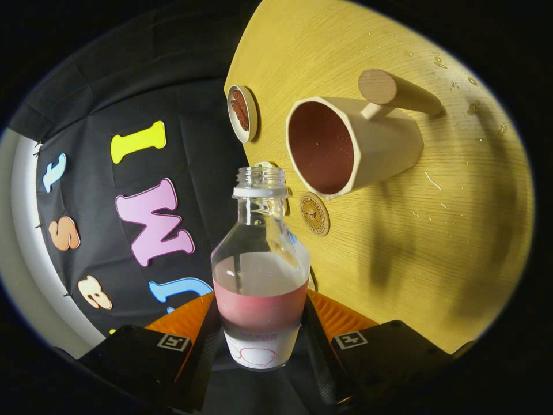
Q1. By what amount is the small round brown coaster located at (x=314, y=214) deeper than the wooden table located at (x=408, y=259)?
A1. 198 millimetres.

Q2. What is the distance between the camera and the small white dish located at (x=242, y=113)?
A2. 506 millimetres.

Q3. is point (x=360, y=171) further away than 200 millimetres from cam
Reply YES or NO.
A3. NO.

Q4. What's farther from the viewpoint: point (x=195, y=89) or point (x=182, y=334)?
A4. Point (x=195, y=89).

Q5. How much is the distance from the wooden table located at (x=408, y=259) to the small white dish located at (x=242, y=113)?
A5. 581 millimetres.

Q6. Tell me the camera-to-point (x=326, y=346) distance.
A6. 65 millimetres.

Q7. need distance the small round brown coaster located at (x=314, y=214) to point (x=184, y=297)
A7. 737 millimetres.

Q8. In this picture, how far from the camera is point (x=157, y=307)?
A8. 647 millimetres.

